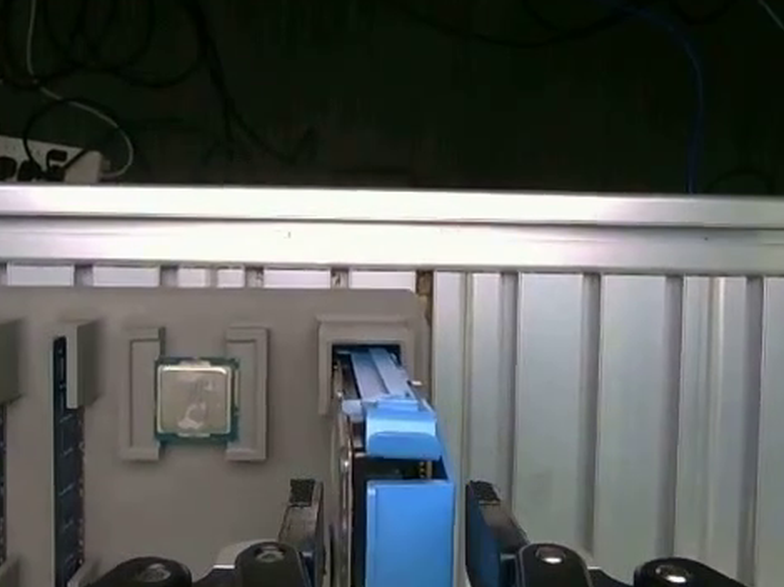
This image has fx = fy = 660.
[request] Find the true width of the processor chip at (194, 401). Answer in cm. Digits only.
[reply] 3.4
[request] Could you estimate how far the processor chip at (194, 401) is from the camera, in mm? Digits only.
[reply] 287
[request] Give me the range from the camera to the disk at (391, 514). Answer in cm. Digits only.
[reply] 15.0
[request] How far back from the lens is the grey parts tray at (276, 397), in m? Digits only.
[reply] 0.298
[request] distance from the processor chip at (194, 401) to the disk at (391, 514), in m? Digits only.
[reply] 0.157
